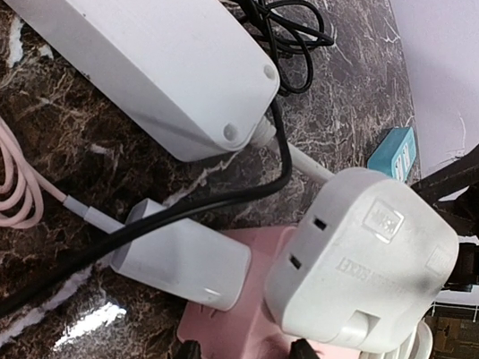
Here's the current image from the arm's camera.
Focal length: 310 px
Poking the plug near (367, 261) so it moves toward the image's vertical centre line: left or right side? Answer: right
Which has less clearance from the photo's top edge, the plug or the pink block near (245, 346)? Answer: the plug
If one person said the plug is left of the white power strip and another said the white power strip is left of the plug, which claim would be right, the first claim or the second claim? Answer: the second claim
Going straight to the pink block near (245, 346) from the white power strip, does the wrist move toward the image's left or right side? Answer: right
Reading the picture downward from its upper edge, which comes last, the white power strip or the plug? Answer: the plug
